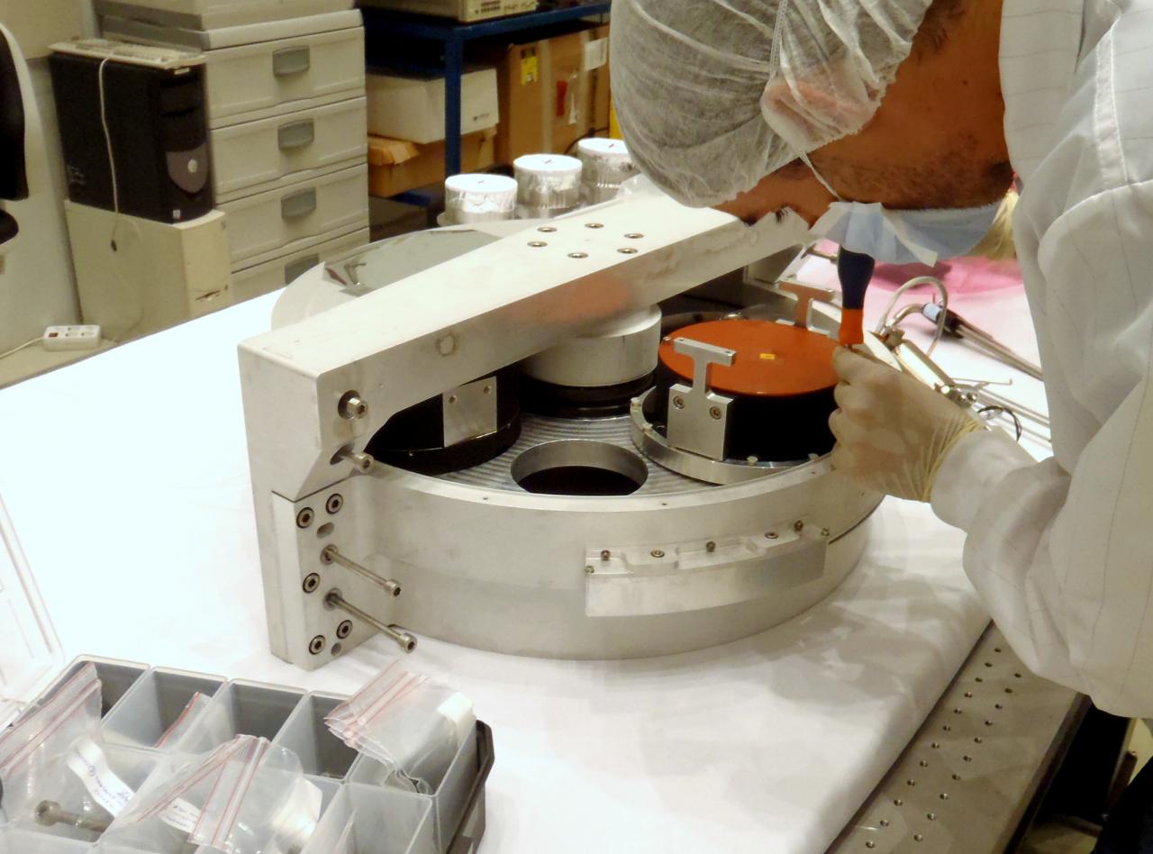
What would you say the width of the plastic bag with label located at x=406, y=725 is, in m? Around 0.091 meters across.
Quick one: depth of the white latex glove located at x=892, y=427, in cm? Estimated at 133.6 centimeters.
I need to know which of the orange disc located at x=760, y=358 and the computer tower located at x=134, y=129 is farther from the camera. The computer tower is further away.
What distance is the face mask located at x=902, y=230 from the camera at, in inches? 52.2 inches or so.
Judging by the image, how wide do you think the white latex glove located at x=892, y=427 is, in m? Somewhere near 0.100 meters.
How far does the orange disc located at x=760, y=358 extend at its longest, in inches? Around 5.8 inches long.
